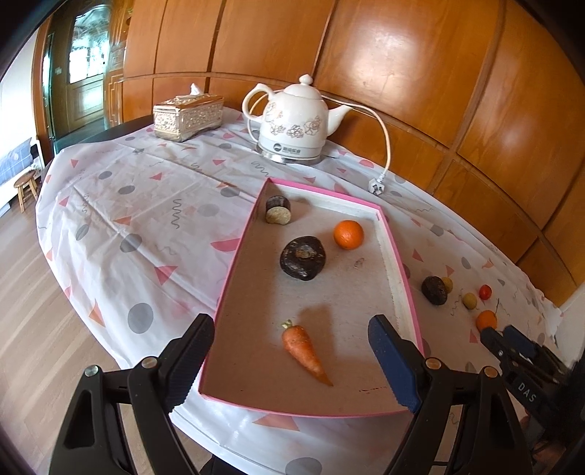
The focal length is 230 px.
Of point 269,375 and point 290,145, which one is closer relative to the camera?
point 269,375

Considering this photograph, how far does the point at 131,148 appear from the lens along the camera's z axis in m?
0.401

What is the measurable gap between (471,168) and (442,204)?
12.5 centimetres

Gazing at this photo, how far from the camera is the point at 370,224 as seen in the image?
0.343 meters

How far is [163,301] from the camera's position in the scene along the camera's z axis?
0.186m

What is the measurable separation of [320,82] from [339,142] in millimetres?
173

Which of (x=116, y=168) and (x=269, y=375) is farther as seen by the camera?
(x=116, y=168)

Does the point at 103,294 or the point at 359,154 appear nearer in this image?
the point at 103,294

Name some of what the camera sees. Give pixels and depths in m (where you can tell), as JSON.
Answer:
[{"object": "silver tissue box", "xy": [188, 116], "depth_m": 0.423}, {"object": "dark round fruit", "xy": [302, 257], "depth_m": 0.227}, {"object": "pink tray", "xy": [396, 256], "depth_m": 0.263}, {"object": "small stool", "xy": [24, 181]}, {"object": "carrot", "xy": [303, 349], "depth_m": 0.168}, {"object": "cut dark fruit", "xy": [278, 209], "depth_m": 0.277}]

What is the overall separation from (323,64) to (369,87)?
134 millimetres

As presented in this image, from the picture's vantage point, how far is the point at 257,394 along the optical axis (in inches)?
5.94

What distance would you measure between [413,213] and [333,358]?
13.62 inches

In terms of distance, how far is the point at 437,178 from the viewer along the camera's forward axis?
17.74 inches

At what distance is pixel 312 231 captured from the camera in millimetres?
301

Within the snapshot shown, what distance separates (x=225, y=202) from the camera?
31.4cm

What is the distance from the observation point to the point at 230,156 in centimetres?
42.1

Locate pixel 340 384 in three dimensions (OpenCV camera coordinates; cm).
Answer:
(4.3, 11.3, 16.8)

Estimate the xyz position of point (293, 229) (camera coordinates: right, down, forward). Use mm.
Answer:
(3, -32, 293)
